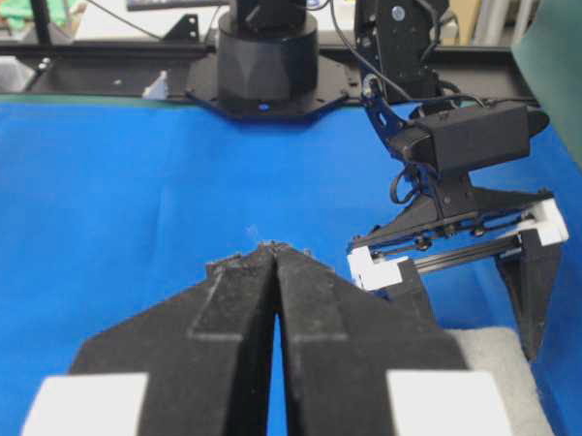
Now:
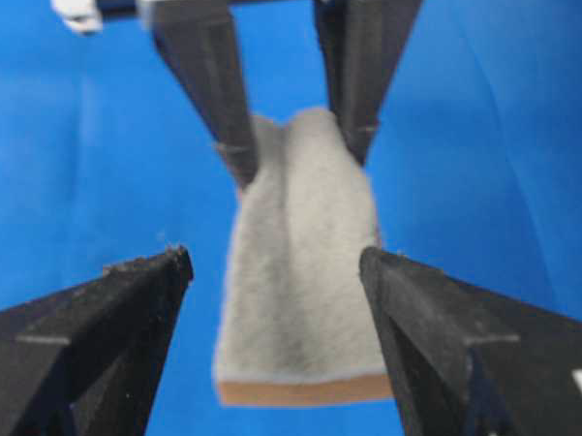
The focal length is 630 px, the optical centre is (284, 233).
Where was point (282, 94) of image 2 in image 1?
[307, 208]
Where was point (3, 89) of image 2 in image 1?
[103, 188]
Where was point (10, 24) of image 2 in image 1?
[111, 150]
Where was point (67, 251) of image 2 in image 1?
[142, 290]
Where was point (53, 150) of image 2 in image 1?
[137, 228]
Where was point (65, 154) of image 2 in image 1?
[145, 231]
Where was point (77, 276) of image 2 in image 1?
[149, 306]
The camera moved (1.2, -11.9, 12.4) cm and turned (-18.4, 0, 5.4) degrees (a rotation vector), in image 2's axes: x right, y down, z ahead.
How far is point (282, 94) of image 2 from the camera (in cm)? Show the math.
Same point in image 1: (307, 208)
Lens distortion: small
With the camera's turn undone = (307, 208) rotated by (18.4, 0, -5.4) degrees = (296, -7)
Disparity in y = -7 - 94 = -101 px
Pixels from centre = -7 - 233 = -240 px
Depth = (focal length × move down - pixels from centre × move ahead) / disparity = (630 × (-11.9) - (-240) × 12.4) / (-101) = (-7497 - (-2976)) / (-101) = -4521 / (-101) = 44.8 cm
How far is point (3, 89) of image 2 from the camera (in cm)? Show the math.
Same point in image 1: (103, 188)
Lens distortion: small
With the camera's turn undone = (103, 188) rotated by (18.4, 0, -5.4) degrees = (76, -8)
Disparity in y = -8 - 89 = -97 px
Pixels from centre = -8 - 233 = -241 px
Depth = (focal length × move down - pixels from centre × move ahead) / disparity = (630 × (-11.9) - (-241) × 12.4) / (-97) = (-7497 - (-2988.4)) / (-97) = -4508.6 / (-97) = 46.5 cm
